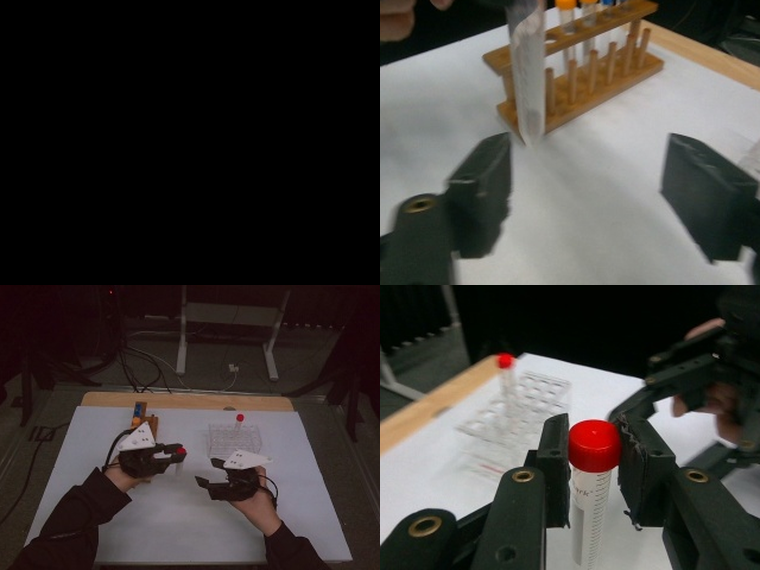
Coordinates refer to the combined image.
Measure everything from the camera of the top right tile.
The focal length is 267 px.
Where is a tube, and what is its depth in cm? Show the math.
Pixel: (526, 70)
Edge pixels: (512, 68), (544, 67)
Size in pixels = sqrt((544 - 512)^2 + (68 - 67)^2) = 32 px
Actual size ≈ 1.5 cm
Distance = focal length * actual size / size in pixels = 267 * 1.5 / 32 = 12.5 cm
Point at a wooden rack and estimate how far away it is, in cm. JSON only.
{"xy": [590, 70], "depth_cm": 30.8}
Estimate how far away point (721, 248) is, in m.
0.071
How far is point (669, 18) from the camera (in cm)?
144.9
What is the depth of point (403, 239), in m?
0.055
